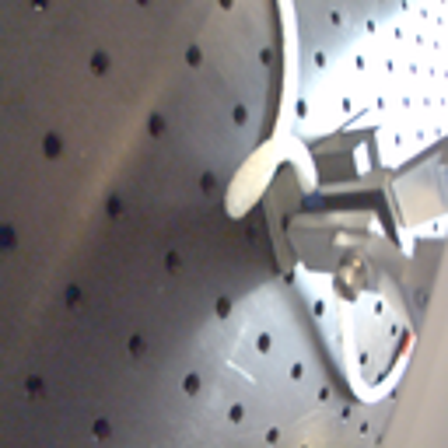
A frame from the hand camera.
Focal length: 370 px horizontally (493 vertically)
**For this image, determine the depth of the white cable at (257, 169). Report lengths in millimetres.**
115

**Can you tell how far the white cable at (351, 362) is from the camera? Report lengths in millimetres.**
171

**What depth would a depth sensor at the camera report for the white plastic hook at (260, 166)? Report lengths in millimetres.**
115

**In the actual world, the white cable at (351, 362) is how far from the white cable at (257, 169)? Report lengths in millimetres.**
100

